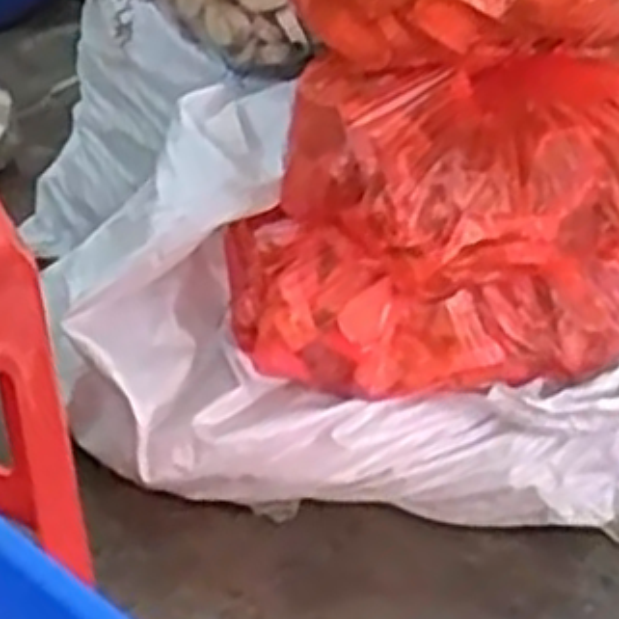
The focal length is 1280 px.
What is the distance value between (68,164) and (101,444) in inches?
15.81

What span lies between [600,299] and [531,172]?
5.16 inches

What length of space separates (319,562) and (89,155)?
0.53 m

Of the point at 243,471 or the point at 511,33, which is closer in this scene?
the point at 511,33

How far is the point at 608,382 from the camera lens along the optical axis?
1152mm

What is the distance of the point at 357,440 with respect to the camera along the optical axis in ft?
3.97

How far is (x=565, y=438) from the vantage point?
1192 millimetres

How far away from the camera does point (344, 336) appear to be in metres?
1.14

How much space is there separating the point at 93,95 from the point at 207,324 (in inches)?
13.48

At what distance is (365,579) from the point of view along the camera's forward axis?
1.22 meters

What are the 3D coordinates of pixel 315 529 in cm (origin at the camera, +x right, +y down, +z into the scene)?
(0.5, 21.2, 124.9)

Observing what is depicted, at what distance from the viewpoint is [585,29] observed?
108.9 cm

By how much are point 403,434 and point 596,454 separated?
0.22m

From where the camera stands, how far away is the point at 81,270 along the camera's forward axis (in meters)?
1.20

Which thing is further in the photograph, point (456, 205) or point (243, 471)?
point (243, 471)

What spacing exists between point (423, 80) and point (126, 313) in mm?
348

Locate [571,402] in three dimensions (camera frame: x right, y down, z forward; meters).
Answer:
(0.231, 0.081, 1.146)

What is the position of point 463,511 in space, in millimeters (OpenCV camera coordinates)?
(147, 193, 1243)

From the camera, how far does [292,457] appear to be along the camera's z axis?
121.6 cm

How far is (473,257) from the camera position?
3.578ft

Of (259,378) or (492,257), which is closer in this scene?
(492,257)
